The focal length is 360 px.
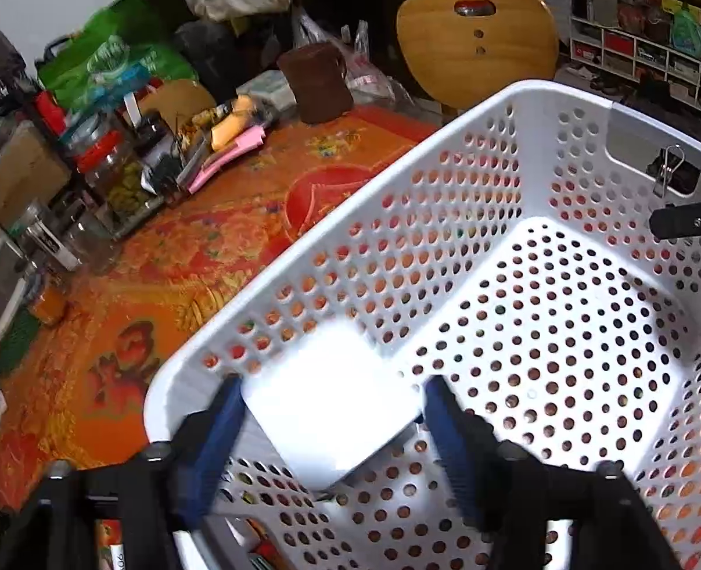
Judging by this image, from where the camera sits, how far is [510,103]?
0.203 metres

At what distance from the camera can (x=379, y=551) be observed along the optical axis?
0.557 ft

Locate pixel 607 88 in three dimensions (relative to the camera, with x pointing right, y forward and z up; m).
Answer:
(1.778, 1.682, 1.341)

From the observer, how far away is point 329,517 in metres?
0.184

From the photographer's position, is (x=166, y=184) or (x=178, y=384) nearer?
(x=178, y=384)

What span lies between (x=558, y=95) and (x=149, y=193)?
572 millimetres

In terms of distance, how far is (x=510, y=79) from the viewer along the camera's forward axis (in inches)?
29.95

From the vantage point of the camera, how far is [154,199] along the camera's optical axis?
20.18 inches

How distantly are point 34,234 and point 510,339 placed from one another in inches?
27.38

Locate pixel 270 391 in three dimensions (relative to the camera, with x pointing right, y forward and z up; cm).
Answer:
(-4.1, 17.5, -5.5)

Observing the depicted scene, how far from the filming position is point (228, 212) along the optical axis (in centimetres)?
45.1

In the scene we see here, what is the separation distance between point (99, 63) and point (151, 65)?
16.4cm

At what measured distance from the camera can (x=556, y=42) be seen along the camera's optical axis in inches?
23.27

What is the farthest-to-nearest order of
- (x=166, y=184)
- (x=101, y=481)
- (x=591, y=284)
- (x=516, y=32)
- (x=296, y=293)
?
(x=516, y=32) → (x=166, y=184) → (x=591, y=284) → (x=296, y=293) → (x=101, y=481)

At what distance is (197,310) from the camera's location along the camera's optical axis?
35.9cm

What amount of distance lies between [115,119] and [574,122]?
2.159 feet

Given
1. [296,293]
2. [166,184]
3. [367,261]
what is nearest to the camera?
[296,293]

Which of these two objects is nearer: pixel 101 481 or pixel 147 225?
pixel 101 481

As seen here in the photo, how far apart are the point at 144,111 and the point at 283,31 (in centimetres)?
45.5

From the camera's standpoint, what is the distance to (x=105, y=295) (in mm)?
440

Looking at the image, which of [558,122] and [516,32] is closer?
[558,122]

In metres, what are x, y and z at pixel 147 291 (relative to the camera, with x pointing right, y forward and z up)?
(-0.261, 0.408, -0.008)

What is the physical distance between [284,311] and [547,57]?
88.9 cm
